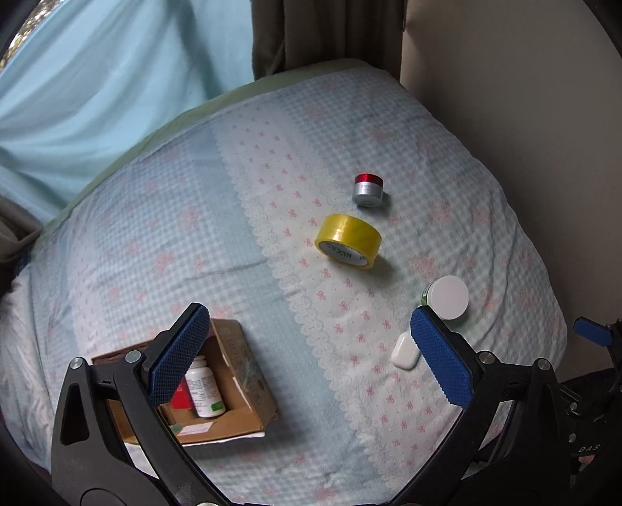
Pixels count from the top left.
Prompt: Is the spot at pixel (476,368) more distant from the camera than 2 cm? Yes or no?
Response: yes

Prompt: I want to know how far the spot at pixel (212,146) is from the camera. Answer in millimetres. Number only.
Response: 491

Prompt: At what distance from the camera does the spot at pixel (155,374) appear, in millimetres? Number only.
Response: 61

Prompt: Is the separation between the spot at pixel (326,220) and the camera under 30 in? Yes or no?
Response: yes

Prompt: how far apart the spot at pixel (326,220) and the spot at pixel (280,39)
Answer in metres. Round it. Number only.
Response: 0.56

